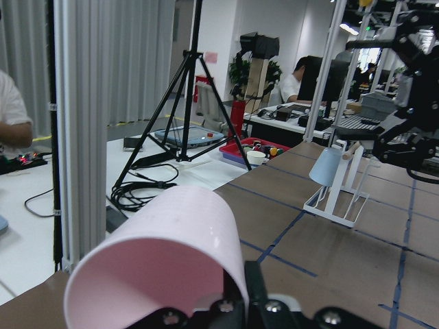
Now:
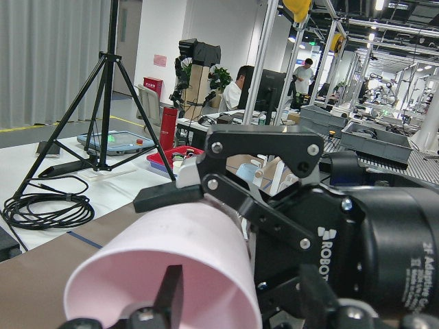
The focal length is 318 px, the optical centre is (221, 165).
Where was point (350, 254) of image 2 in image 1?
moved
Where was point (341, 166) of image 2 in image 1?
moved
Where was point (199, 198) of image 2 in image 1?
moved
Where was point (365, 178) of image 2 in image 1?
moved
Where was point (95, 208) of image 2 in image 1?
hidden
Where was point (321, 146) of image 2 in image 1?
moved
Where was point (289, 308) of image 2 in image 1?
moved
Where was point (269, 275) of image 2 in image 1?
moved
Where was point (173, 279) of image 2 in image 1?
on the gripper
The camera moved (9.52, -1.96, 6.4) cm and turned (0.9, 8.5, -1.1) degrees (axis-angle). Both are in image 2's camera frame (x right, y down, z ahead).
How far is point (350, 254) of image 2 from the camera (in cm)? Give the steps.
In image 1: it moved, so can't triangulate
Estimated depth ~ 17.1 cm
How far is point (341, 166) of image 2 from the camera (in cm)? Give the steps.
In image 1: it moved, so can't triangulate
Estimated depth ~ 25.4 cm
